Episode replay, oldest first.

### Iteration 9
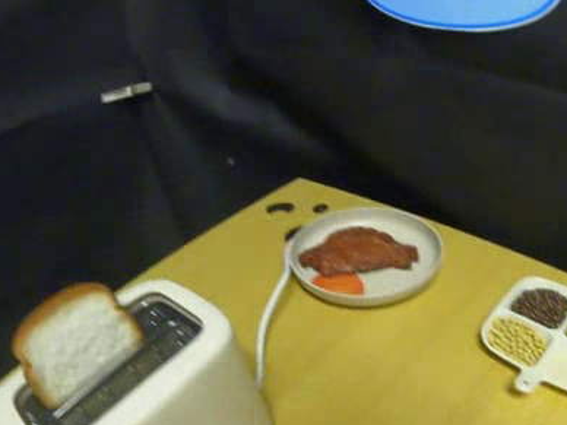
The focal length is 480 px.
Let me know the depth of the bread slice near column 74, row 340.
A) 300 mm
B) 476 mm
A

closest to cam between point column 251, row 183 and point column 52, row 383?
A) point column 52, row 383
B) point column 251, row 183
A

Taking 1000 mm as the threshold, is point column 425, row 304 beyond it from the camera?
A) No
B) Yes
A


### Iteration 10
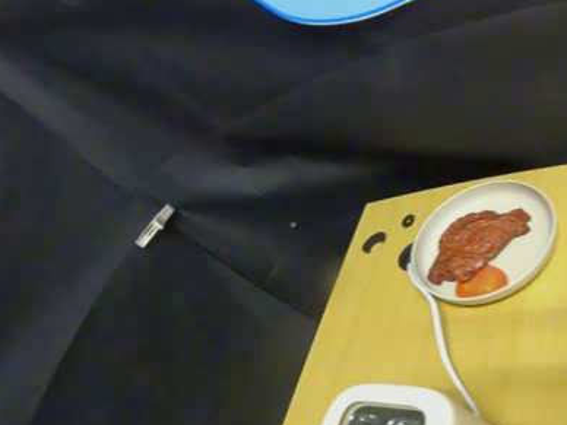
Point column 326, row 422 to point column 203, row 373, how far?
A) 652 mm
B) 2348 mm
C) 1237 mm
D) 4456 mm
A


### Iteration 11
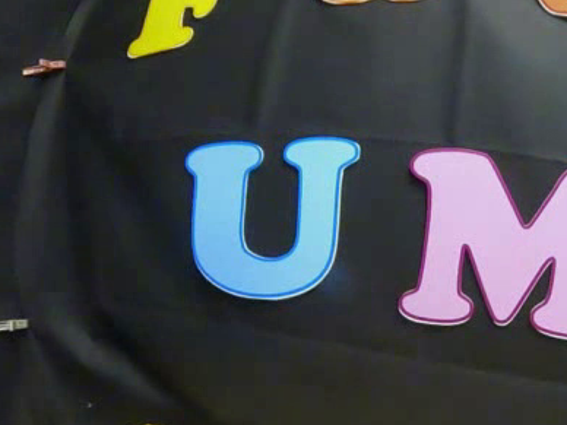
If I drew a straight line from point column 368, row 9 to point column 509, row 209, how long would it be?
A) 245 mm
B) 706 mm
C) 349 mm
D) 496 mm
D

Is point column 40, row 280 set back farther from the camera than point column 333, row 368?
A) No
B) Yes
B

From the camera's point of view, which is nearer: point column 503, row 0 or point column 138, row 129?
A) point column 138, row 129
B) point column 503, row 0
B

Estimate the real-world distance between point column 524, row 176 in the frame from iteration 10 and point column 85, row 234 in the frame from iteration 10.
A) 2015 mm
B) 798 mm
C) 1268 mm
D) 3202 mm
B

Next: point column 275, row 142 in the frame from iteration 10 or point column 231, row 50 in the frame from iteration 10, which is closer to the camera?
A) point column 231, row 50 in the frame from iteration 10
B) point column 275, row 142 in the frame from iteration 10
A

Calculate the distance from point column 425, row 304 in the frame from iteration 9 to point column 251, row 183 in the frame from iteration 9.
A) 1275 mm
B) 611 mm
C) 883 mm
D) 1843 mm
B

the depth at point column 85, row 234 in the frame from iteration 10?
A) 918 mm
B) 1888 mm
A

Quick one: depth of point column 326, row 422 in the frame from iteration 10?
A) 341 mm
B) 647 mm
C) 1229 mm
A

